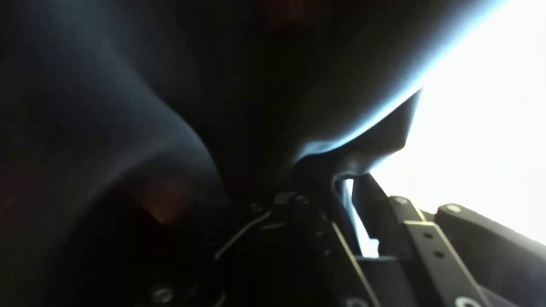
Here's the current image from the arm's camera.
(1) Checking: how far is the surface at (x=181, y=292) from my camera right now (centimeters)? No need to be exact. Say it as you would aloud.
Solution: Eight centimetres
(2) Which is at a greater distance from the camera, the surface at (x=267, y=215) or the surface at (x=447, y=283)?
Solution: The surface at (x=267, y=215)
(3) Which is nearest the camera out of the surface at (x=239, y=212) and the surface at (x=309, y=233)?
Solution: The surface at (x=309, y=233)
